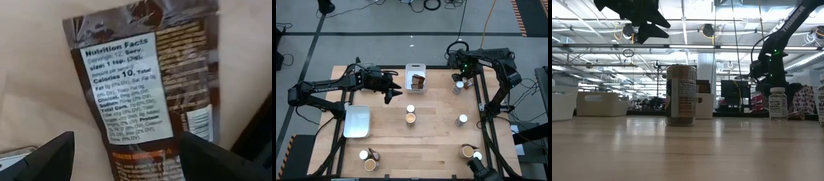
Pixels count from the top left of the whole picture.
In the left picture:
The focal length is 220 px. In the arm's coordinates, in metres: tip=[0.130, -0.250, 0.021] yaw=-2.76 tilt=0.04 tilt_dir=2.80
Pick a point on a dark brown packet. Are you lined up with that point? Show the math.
Dark brown packet: at (149, 95)
Spot straight below the gripper: (122, 118)
Offset right in the image ≈ 0.016 m
Offset up in the image ≈ 0.014 m
Image right, in the arm's axes = (cos(yaw), sin(yaw)) = (cos(-2.76), sin(-2.76)) = (-0.928, -0.372)
Image up, in the arm's axes = (-sin(yaw), cos(yaw)) = (0.372, -0.928)
Move = offset right × image right + offset up × image up = 0.016 × (-0.928, -0.372) + 0.014 × (0.372, -0.928) = (-0.010, -0.019) m
New position = tip + move = (0.130, -0.250) + (-0.010, -0.019) = (0.120, -0.269) m
Length of the move = √((-0.010)² + (-0.019)²) = 0.021 m
Lined up (within 0.02 m)? 0.021 ≥ 0.02, so no
